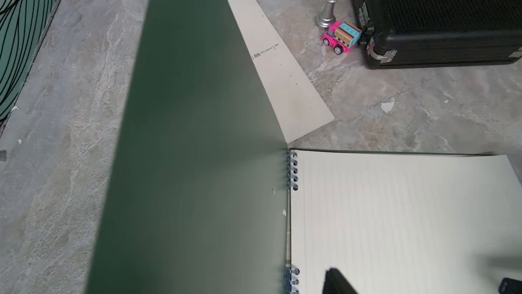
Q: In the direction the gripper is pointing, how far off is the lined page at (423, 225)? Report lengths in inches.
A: about 5.7 inches
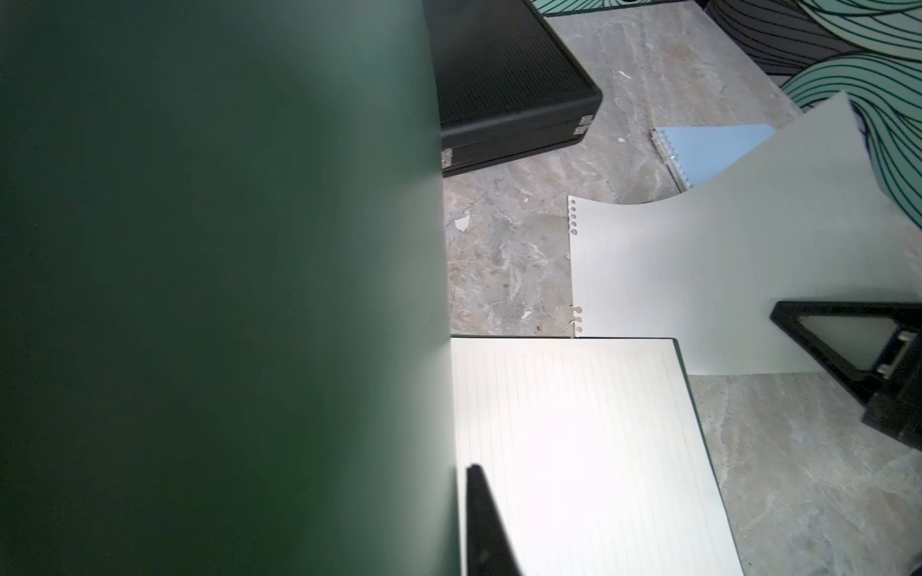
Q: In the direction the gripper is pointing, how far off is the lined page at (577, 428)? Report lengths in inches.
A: about 5.2 inches
